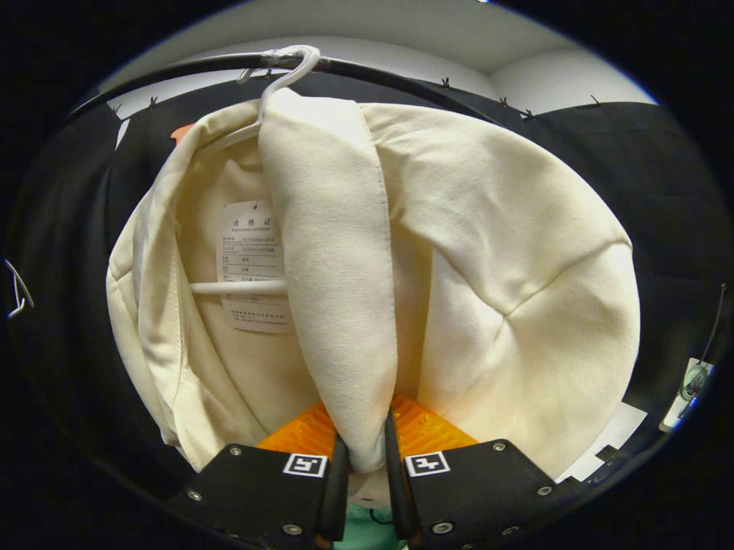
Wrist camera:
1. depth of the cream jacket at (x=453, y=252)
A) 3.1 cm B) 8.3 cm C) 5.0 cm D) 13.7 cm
B)
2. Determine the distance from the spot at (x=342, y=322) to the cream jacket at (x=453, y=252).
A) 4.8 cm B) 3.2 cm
A)
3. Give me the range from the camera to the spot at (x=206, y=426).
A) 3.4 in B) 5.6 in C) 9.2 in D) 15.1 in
A)
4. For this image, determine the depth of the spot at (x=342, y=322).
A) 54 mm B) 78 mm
B)
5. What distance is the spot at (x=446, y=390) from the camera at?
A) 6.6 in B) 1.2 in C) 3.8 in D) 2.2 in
C)
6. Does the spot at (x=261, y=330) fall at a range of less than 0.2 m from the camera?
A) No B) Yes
B)
